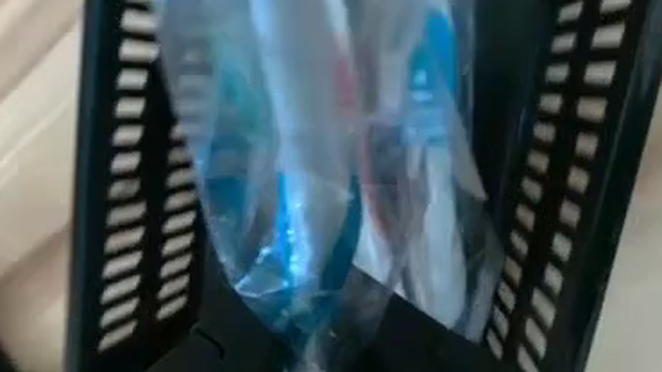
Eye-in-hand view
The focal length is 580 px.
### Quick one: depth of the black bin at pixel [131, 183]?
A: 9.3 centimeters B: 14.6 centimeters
B

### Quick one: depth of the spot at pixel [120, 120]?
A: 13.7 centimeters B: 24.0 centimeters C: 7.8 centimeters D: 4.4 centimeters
A

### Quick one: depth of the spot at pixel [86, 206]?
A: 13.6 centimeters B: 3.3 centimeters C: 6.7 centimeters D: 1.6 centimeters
A

